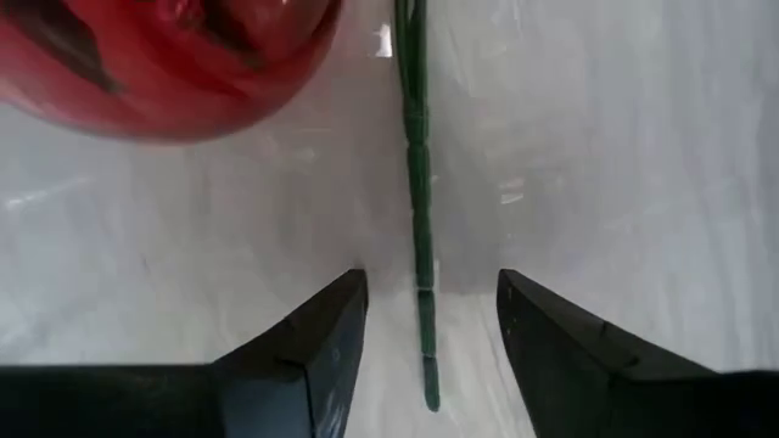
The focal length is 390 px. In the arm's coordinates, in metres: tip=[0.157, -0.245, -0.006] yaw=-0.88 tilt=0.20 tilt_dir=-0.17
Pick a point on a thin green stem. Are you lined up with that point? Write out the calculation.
Thin green stem: at (419, 183)
Where the gripper would land: (429, 283)
Gap right in the picture ≈ -0.005 m
Gap up in the picture ≈ 0.029 m
Picture right, in the arm's axes = (cos(yaw), sin(yaw)) = (cos(-0.88), sin(-0.88)) = (0.637, -0.771)
Picture up, in the arm's axes = (-sin(yaw), cos(yaw)) = (0.771, 0.637)
Move = gap right × picture right + gap up × picture up = -0.005 × (0.637, -0.771) + 0.029 × (0.771, 0.637) = (0.019, 0.022) m
New position = tip + move = (0.157, -0.245) + (0.019, 0.022) = (0.176, -0.223) m
Length of the move = √(0.019² + 0.022²) = 0.029 m
Lined up (within 0.02 m)? 0.029 ≥ 0.02, so no
